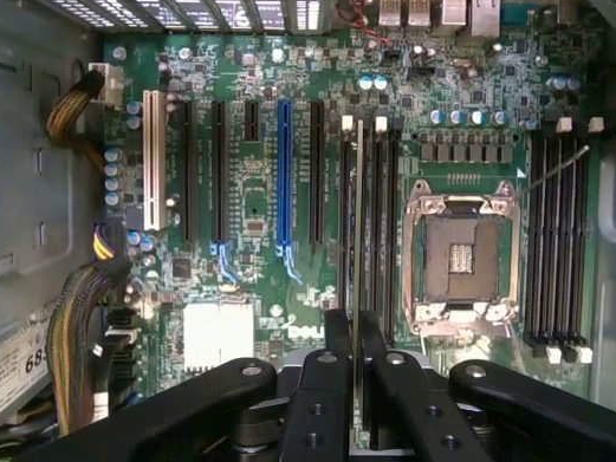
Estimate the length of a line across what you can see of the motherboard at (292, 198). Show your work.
True size ≈ 31.7 cm
Edges: (106, 199), (596, 197)
Size in the image = √((596 - 106)² + (199 - 197)²) = 490 px
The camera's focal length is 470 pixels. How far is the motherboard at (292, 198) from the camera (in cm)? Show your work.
Depth = focal length × true size / size in the image = 470 × 31.7 / 490 = 30.4 cm
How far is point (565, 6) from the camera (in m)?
0.274
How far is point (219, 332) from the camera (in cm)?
30.2
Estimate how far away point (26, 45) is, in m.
0.226
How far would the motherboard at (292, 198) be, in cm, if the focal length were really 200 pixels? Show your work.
Depth = focal length × true size / size in the image = 200 × 31.7 / 490 = 12.9 cm
